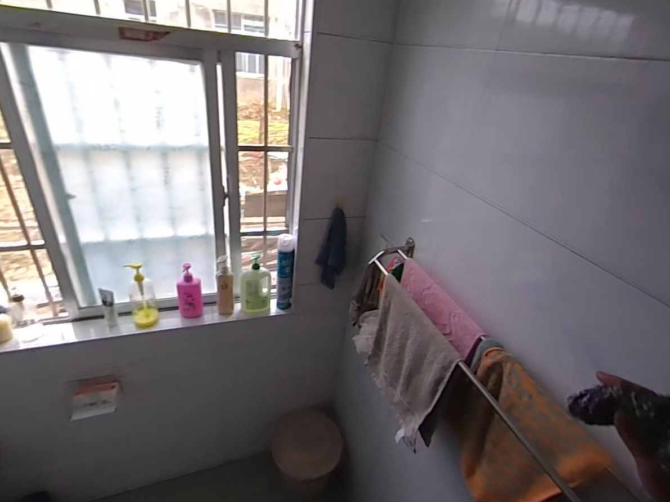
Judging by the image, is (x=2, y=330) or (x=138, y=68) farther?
(x=2, y=330)

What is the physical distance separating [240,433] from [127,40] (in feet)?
5.58

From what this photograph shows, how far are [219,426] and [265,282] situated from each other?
2.752ft

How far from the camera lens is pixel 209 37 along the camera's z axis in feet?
3.53

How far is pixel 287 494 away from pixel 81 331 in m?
1.22

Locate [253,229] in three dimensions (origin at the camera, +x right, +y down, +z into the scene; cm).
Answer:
(-47.0, -12.5, 204.9)

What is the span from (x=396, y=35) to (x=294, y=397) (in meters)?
1.61

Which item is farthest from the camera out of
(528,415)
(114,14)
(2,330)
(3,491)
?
(3,491)

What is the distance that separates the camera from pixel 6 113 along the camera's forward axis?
1012mm

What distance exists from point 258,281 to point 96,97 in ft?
2.70

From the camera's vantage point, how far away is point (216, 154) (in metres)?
1.25

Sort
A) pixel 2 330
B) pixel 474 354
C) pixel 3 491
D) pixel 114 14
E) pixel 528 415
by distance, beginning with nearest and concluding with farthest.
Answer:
pixel 528 415
pixel 474 354
pixel 114 14
pixel 2 330
pixel 3 491

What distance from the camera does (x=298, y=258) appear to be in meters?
1.42

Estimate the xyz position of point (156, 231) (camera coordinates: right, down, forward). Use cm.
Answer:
(-68.2, -7.7, 135.6)

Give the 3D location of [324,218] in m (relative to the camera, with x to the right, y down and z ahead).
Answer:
(-0.042, -0.127, 1.362)

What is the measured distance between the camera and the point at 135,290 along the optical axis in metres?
1.34

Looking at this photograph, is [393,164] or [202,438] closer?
[393,164]

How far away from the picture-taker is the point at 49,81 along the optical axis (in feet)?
3.37

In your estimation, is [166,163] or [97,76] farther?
[166,163]

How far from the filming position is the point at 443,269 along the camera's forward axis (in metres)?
0.99

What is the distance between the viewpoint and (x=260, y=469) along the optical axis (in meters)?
1.78

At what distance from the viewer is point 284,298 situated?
1.55 meters

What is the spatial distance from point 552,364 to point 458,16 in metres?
0.85
